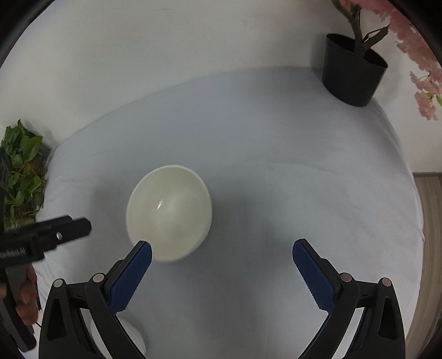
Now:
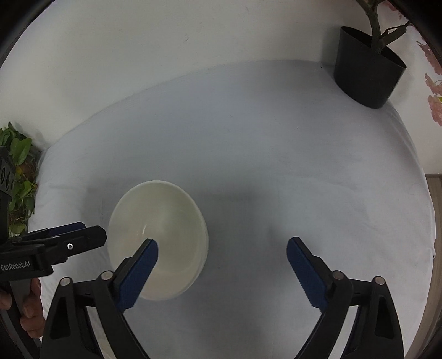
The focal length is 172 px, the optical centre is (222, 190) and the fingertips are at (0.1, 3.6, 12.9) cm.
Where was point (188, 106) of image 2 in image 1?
[195, 107]
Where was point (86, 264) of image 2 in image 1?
[96, 247]
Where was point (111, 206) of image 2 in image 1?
[126, 191]
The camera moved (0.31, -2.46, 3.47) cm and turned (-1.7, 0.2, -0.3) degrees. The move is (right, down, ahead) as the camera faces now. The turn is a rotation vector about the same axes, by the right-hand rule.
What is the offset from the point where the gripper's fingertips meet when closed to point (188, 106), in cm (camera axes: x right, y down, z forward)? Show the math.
In image 1: (195, 107)
Lens distortion: too large to triangulate
Depth ≈ 22.7 cm
Right of the camera ≈ -5.1 cm
Down from the camera ≈ -12.4 cm
Offset = (right, down, depth) - fingertips = (-5.1, -12.4, 22.7) - (0.1, 3.6, 12.9) = (-5.2, -16.0, 9.8) cm
If I closed now, would that point be between the fingertips? no
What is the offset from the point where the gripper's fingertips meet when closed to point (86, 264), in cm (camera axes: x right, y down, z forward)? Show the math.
In image 1: (96, 247)
Lens distortion: too large to triangulate
Depth ≈ 16.9 cm
Right of the camera ≈ -19.6 cm
Down from the camera ≈ 10.6 cm
Offset = (right, down, depth) - fingertips = (-19.6, 10.6, 16.9) - (0.1, 3.6, 12.9) = (-19.7, 7.0, 4.0) cm
If I closed now, would that point be between the fingertips? no
